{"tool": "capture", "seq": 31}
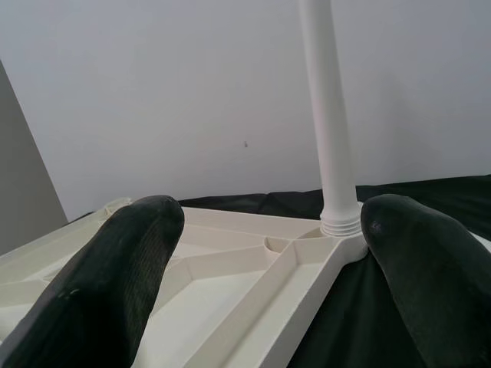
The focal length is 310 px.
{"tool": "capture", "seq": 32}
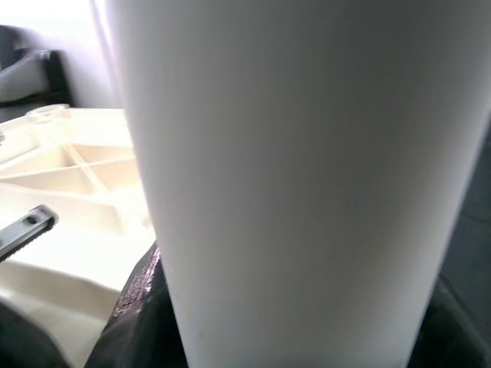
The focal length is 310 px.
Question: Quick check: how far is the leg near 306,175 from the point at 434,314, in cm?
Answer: 4.2 cm

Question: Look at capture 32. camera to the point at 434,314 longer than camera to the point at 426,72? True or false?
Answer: true

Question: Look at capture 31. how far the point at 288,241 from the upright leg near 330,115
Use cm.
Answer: 14.4 cm

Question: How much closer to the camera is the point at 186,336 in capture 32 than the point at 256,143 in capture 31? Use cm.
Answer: 49.2 cm

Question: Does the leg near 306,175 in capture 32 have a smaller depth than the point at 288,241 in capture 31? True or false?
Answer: true

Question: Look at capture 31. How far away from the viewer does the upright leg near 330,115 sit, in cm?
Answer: 31.5 cm

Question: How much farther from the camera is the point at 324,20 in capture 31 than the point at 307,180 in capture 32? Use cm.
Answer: 24.1 cm

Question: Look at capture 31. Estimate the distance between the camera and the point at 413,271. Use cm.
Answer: 7.6 cm

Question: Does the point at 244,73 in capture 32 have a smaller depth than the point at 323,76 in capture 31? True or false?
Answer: true

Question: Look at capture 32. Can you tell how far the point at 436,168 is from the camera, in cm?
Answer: 4.7 cm

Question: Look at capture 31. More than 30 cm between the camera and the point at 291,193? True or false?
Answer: true

